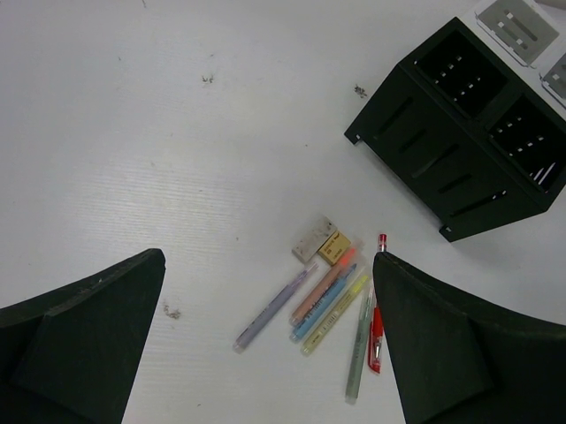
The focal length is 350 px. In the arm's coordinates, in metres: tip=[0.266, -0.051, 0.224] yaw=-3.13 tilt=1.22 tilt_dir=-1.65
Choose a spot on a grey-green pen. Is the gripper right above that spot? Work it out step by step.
Grey-green pen: at (358, 349)
Spot straight below the gripper: (226, 301)
Offset right in the image ≈ 0.136 m
Offset up in the image ≈ -0.046 m
Image right, in the arm's axes = (cos(yaw), sin(yaw)) = (cos(-3.13), sin(-3.13)) = (-1.000, -0.012)
Image up, in the arm's axes = (-sin(yaw), cos(yaw)) = (0.012, -1.000)
Move = offset right × image right + offset up × image up = 0.136 × (-1.000, -0.012) + (-0.046) × (0.012, -1.000) = (-0.137, 0.044) m
New position = tip + move = (0.266, -0.051) + (-0.137, 0.044) = (0.129, -0.007) m
Distance to move = √((-0.137)² + 0.044²) = 0.144 m
Lined up (within 0.02 m)? 0.144 ≥ 0.02, so no
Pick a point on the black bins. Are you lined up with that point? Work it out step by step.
Black bins: at (469, 132)
Spot straight below the gripper: (226, 301)
Offset right in the image ≈ 0.195 m
Offset up in the image ≈ 0.138 m
Image right, in the arm's axes = (cos(yaw), sin(yaw)) = (cos(-3.13), sin(-3.13)) = (-1.000, -0.012)
Image up, in the arm's axes = (-sin(yaw), cos(yaw)) = (0.012, -1.000)
Move = offset right × image right + offset up × image up = 0.195 × (-1.000, -0.012) + 0.138 × (0.012, -1.000) = (-0.193, -0.140) m
New position = tip + move = (0.266, -0.051) + (-0.193, -0.140) = (0.073, -0.191) m
Distance to move = √((-0.193)² + (-0.140)²) = 0.238 m
Lined up (within 0.02 m)? 0.238 ≥ 0.02, so no
